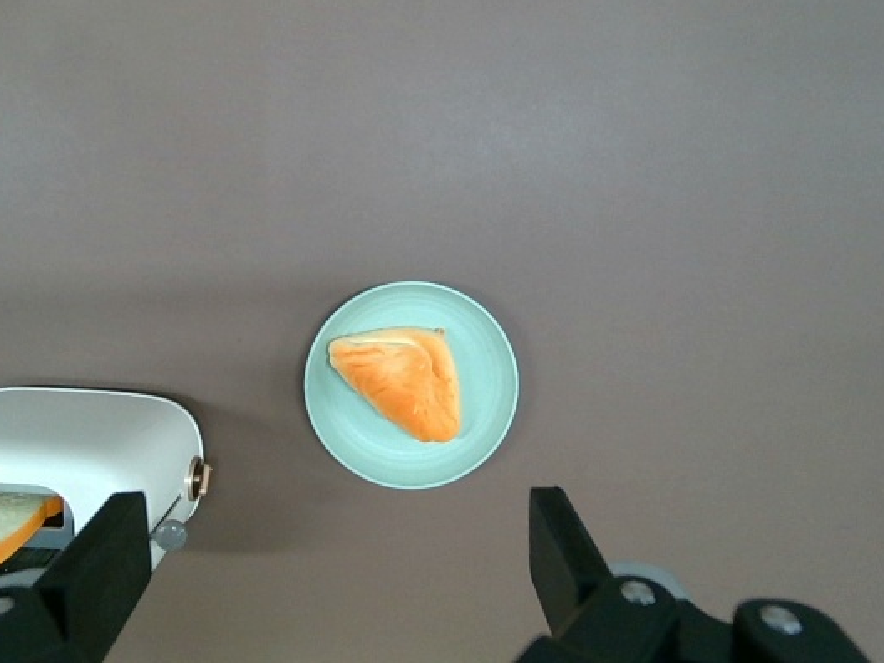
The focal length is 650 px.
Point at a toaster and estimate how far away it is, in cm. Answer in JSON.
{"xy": [82, 446], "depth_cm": 50.3}
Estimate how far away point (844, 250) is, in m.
0.610
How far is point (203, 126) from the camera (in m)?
0.603
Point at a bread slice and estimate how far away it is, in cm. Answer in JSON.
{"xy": [402, 369], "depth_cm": 58.3}
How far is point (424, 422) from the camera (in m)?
0.597
